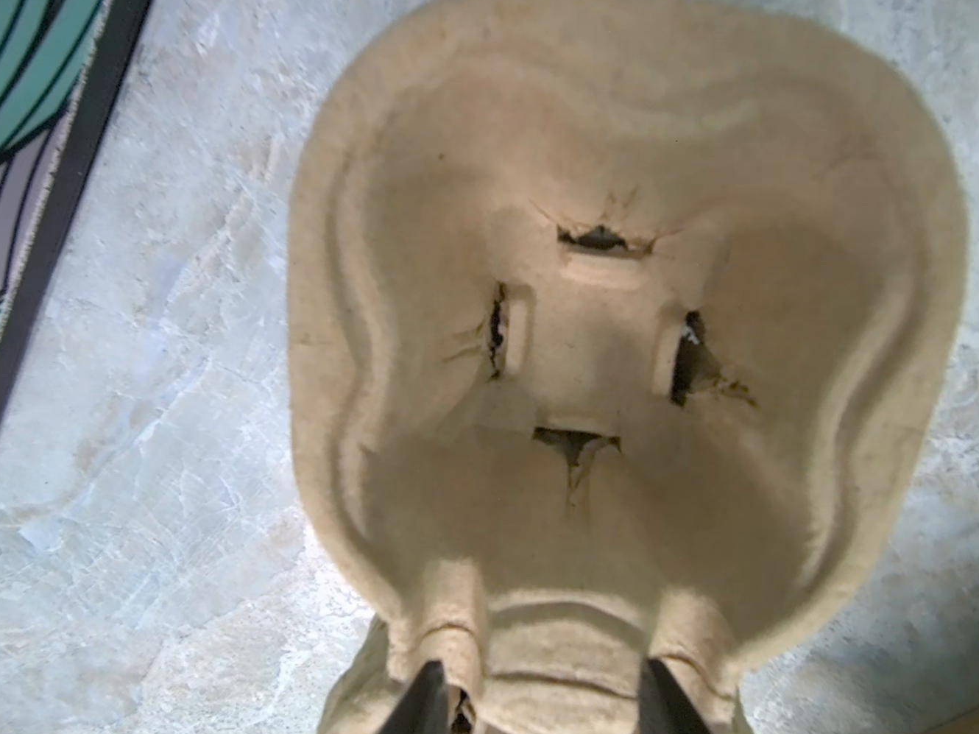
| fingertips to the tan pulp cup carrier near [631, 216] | 3.5 in |
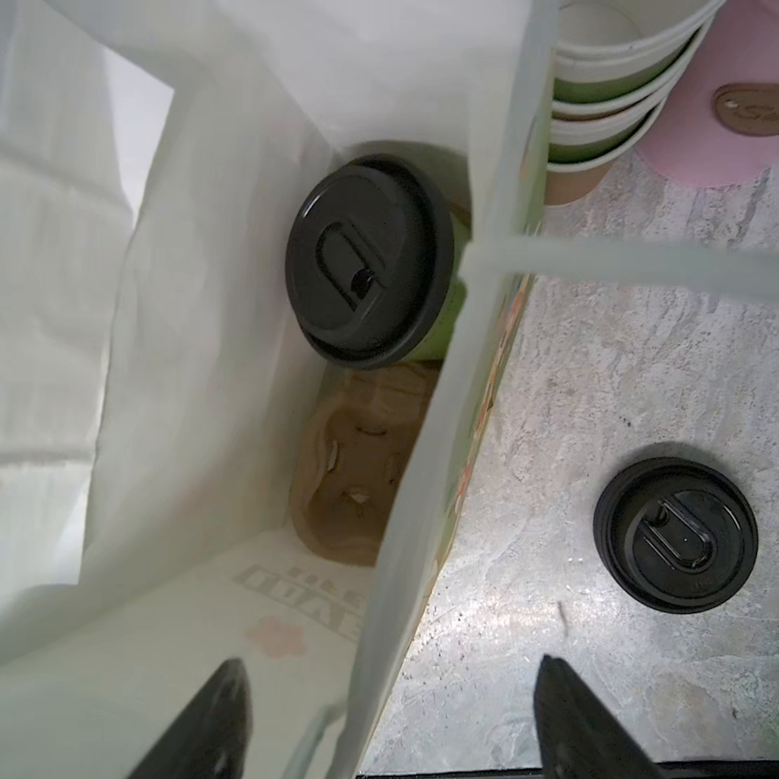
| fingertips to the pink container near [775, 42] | 9.9 in |
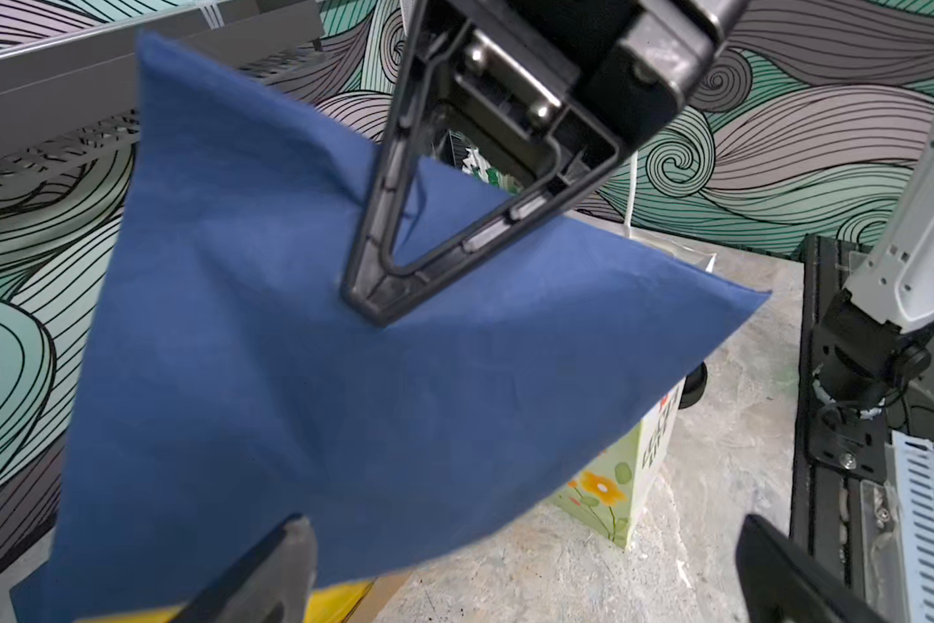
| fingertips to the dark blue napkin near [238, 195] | 4.2 in |
